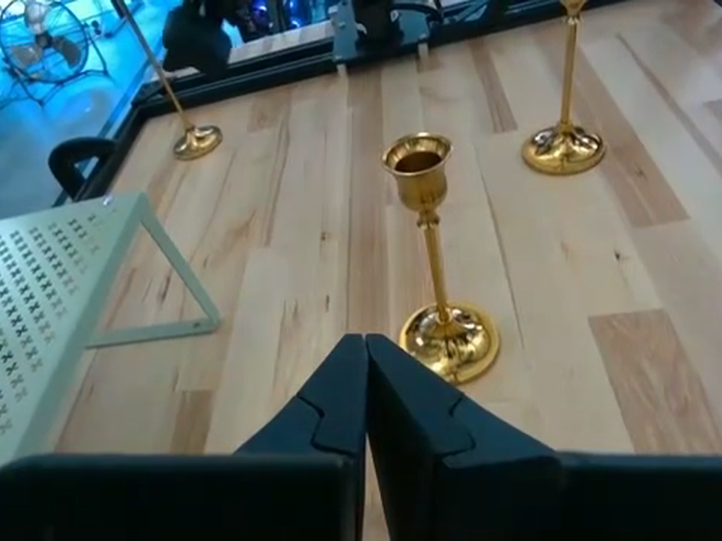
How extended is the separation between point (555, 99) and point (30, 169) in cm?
308.4

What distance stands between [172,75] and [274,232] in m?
0.47

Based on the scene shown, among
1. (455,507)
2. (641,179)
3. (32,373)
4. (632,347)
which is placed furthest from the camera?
(641,179)

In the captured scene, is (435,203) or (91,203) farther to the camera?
(91,203)

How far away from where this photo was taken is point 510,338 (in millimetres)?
350

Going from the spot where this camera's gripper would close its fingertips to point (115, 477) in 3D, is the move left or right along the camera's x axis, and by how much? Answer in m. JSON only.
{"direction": "left", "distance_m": 0.019}

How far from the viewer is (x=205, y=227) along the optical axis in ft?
1.72

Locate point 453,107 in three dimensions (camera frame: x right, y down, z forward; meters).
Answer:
(0.104, -0.186, 0.565)

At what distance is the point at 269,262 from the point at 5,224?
0.22m

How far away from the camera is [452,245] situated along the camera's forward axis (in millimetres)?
421

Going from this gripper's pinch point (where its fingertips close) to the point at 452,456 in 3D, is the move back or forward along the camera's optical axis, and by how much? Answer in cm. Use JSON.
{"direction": "back", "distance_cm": 5.1}

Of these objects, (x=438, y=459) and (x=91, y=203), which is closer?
(x=438, y=459)

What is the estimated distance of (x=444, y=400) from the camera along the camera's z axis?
7.4 cm

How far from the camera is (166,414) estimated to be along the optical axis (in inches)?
14.56

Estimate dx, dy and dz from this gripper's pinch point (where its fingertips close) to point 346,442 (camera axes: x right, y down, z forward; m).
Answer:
(-0.003, 0.002, -0.049)

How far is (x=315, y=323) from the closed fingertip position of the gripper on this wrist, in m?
0.29

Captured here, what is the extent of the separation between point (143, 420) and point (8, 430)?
0.526ft

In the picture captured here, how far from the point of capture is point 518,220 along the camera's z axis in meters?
0.42

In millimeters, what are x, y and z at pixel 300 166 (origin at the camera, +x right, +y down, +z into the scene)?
(-71, -120, 559)

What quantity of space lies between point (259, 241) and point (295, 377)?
0.17 meters

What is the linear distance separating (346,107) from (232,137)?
0.16 meters

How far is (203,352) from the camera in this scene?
0.40 meters

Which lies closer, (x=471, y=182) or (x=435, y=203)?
(x=435, y=203)

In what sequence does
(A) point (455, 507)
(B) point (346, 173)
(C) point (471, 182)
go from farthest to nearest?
(B) point (346, 173) > (C) point (471, 182) > (A) point (455, 507)

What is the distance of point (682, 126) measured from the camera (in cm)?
45.4

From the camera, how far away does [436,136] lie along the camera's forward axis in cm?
25.0

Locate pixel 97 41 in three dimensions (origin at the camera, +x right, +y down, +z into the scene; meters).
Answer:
(-2.046, -1.779, 3.606)
